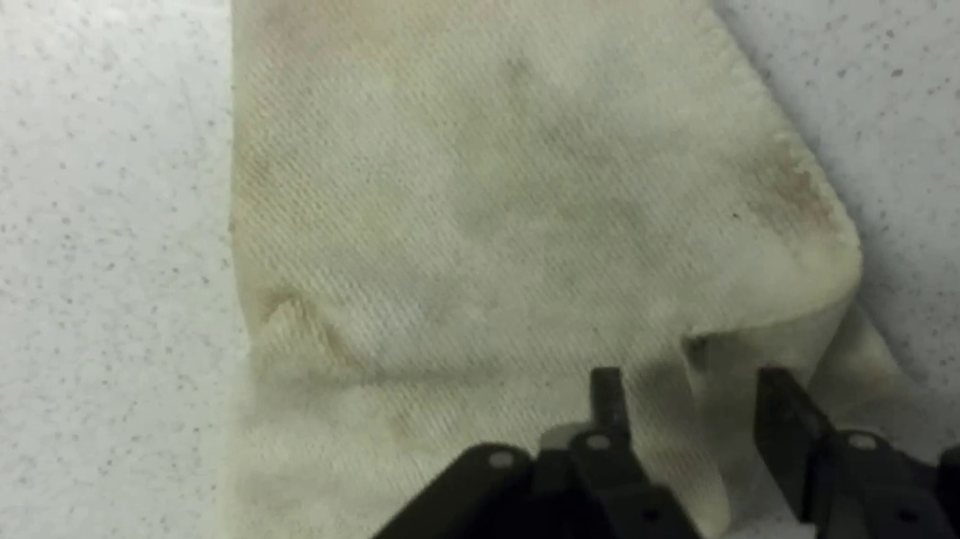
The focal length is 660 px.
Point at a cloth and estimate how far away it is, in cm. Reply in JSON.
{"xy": [539, 208], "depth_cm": 18.3}
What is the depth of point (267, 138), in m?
0.18
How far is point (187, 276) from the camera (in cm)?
20.0
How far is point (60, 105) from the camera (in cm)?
18.7
